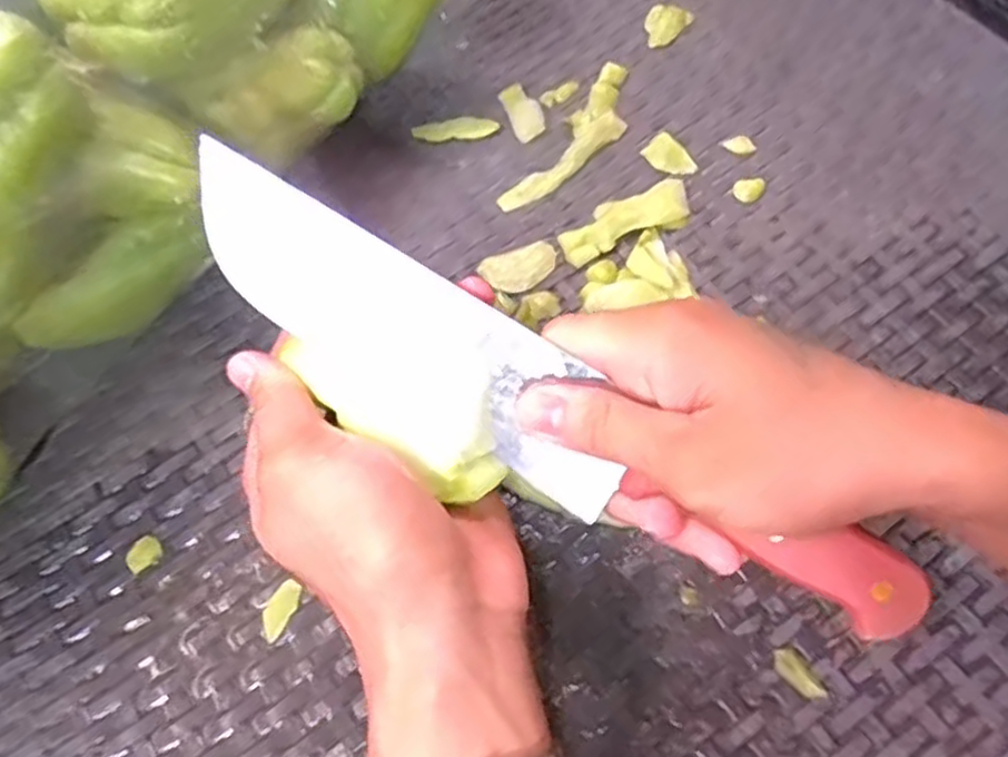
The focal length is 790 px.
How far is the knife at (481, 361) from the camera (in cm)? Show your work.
Opposite edges: (199, 185), (920, 624)
Physical size parallel to the image plane: about 29.6 cm
Size in the image = sqrt((920 - 199)^2 + (624 - 185)^2) = 844 px
Depth = focal length * physical size / size in the image = 790 * 29.6 / 844 = 27.7 cm
